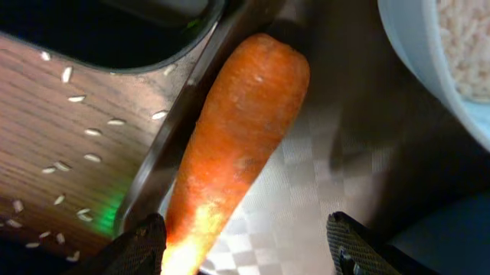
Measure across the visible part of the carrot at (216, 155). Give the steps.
Actual size ≈ 2.6 cm
Endpoints: (189, 140), (256, 177)
Apparent size = √((256 - 189)² + (177 - 140)²) = 77 px
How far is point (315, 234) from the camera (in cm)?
12.8
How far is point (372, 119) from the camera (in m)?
0.101
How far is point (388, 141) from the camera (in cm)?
10.5
